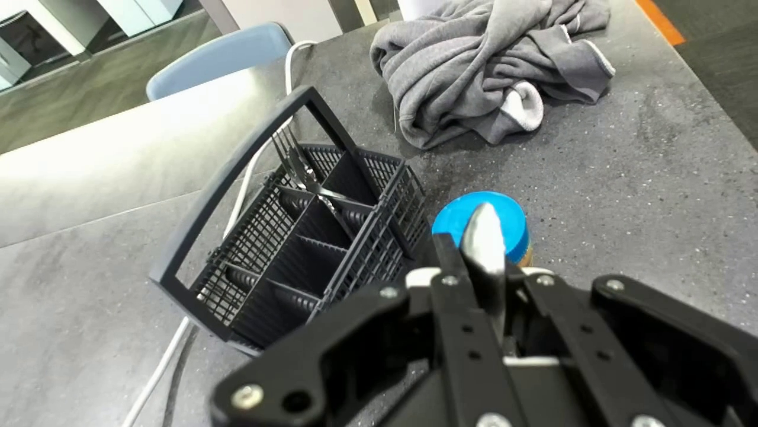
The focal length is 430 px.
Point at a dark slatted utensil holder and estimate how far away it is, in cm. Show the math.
Position in the image: (288, 265)
Endpoints: (219, 336), (369, 151)
Span in the image = sqrt((369 - 219)**2 + (336 - 151)**2) = 238 px
True span ~ 22.5 cm
Distance from the camera = focal length * true span / span in the image = 430 * 22.5 / 238 = 40.7 cm
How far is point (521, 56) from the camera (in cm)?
52.2
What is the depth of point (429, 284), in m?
0.14
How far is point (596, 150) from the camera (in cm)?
49.0
